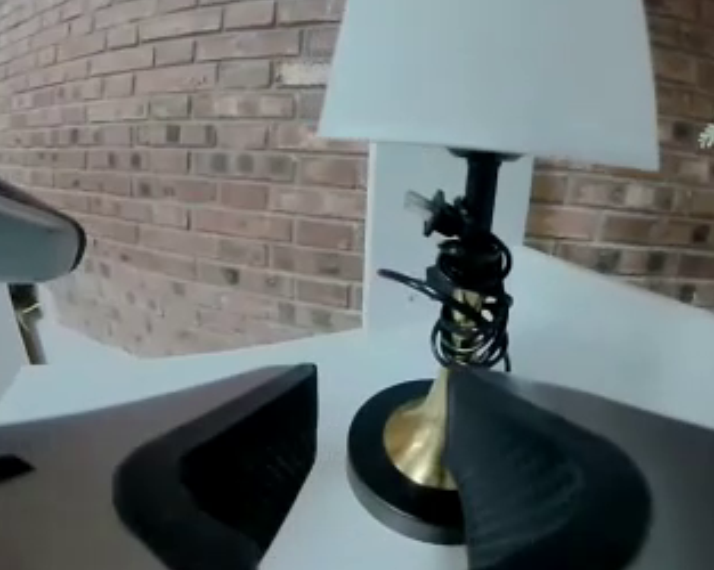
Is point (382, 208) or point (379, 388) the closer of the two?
point (379, 388)

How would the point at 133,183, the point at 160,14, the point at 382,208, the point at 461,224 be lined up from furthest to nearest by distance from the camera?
the point at 133,183
the point at 160,14
the point at 382,208
the point at 461,224

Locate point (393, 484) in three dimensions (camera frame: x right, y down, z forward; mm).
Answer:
(20, 122, 203)

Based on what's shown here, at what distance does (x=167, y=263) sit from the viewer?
2.516 ft

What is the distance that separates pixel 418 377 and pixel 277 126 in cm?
49.5

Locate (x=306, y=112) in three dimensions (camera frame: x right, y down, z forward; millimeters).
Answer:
(-94, -299, 555)

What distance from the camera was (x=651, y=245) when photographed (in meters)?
0.487

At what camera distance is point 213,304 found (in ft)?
2.524

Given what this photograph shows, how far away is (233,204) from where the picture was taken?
0.661 m

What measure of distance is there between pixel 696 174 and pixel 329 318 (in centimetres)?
74.0

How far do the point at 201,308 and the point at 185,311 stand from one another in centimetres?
5.4

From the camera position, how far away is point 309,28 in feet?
1.622

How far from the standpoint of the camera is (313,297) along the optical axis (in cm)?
69.1

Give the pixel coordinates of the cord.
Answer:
(466, 263)

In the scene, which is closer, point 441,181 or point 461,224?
point 461,224

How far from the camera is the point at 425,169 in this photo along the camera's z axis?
34.2 centimetres

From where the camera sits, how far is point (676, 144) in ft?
1.343

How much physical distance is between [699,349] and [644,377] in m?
0.061
